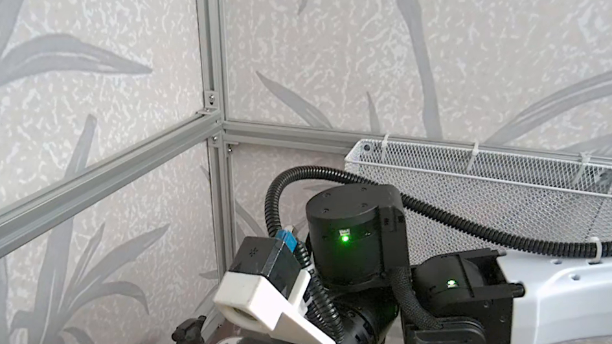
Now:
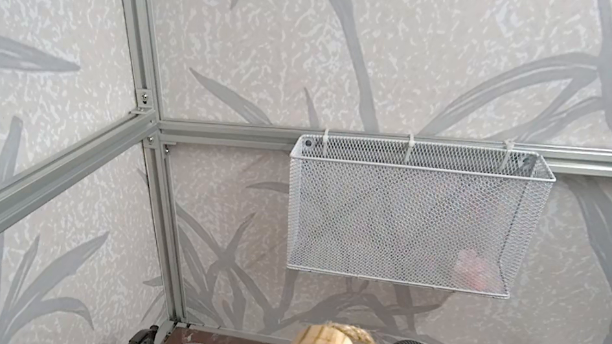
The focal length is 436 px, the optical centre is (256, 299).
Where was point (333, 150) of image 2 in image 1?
[390, 156]
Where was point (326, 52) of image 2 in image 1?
[391, 56]
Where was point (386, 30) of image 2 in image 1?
[456, 34]
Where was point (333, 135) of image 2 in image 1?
[393, 140]
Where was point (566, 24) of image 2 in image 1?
out of view
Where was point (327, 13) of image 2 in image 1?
[394, 18]
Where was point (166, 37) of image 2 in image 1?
[235, 42]
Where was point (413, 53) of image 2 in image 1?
[483, 58]
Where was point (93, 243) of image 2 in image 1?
[153, 234]
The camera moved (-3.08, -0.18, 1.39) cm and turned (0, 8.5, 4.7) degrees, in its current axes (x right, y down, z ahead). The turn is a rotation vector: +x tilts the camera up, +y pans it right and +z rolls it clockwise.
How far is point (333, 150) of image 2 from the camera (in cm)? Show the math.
In image 1: (390, 156)
Lens distortion: small, but non-square pixels can throw off triangulation
Depth by eye ≈ 69.2 cm
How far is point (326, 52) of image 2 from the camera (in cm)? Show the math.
In image 1: (391, 56)
Lens distortion: small, but non-square pixels can throw off triangulation
Depth by eye ≈ 65.0 cm
